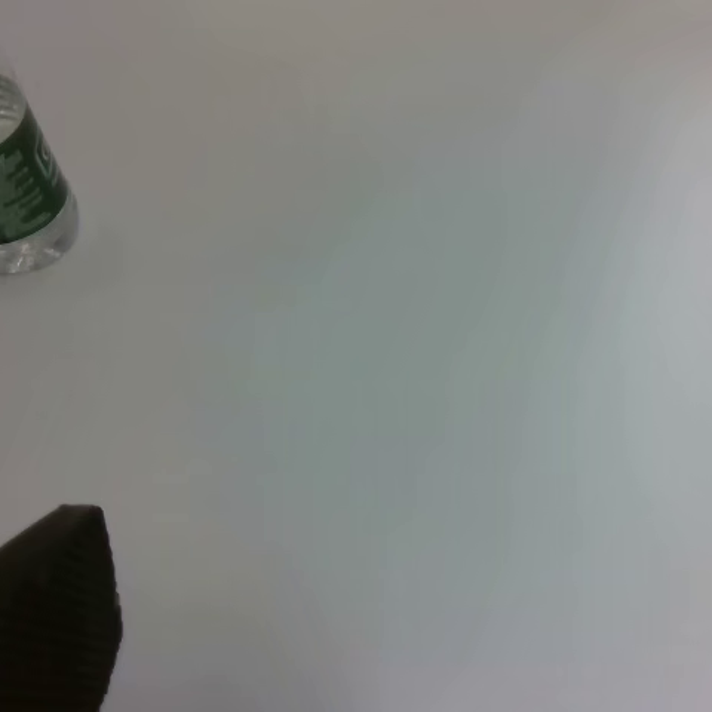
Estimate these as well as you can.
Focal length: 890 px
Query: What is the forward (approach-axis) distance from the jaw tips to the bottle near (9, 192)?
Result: Something like 30.2 centimeters.
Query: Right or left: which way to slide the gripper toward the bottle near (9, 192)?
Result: Left!
